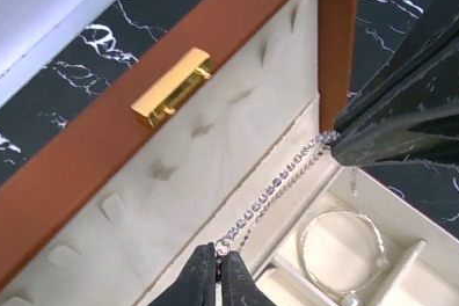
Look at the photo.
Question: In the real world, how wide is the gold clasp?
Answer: I'd say 1 cm.

